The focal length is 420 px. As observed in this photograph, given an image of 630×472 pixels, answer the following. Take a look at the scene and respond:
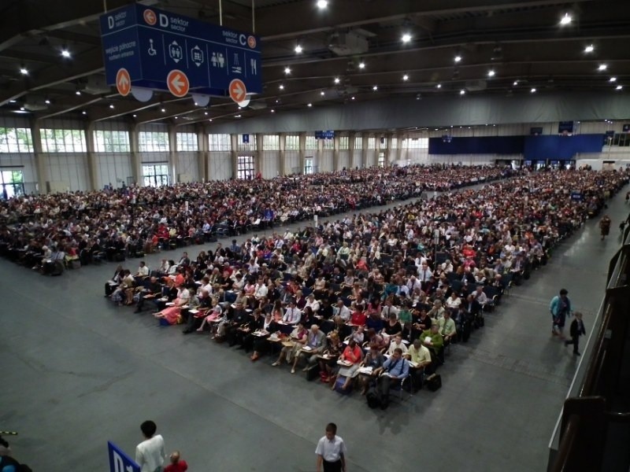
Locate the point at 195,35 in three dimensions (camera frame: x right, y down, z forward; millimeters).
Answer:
(-2430, -4099, 8547)

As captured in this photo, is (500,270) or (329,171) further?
(329,171)

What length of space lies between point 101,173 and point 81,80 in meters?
21.5

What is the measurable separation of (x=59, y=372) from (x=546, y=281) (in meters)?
15.0

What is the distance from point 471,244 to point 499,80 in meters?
17.5

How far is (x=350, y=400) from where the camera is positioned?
318 inches

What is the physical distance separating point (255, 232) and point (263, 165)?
3399 cm

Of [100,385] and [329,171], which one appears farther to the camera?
[329,171]

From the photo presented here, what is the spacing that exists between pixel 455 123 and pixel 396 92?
5.92 meters

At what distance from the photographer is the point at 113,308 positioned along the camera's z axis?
13047 millimetres

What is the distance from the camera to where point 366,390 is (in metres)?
8.31

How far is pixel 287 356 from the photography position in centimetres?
952

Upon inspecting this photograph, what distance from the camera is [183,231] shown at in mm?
22094

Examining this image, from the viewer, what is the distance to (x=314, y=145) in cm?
6356

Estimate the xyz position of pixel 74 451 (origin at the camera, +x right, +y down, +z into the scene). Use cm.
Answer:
(-380, 342, 663)

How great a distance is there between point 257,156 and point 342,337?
161 feet

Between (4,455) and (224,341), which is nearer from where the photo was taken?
(4,455)

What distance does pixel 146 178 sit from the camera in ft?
155

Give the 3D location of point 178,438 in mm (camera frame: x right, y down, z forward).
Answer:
(-2249, 3338, 6906)

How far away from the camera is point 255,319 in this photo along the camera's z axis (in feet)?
34.3

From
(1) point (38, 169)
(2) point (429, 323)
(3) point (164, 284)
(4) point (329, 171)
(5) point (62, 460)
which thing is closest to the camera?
(5) point (62, 460)

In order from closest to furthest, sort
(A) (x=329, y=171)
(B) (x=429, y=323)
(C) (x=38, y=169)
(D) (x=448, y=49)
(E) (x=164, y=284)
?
(B) (x=429, y=323), (E) (x=164, y=284), (D) (x=448, y=49), (C) (x=38, y=169), (A) (x=329, y=171)

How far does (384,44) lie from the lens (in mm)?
17797
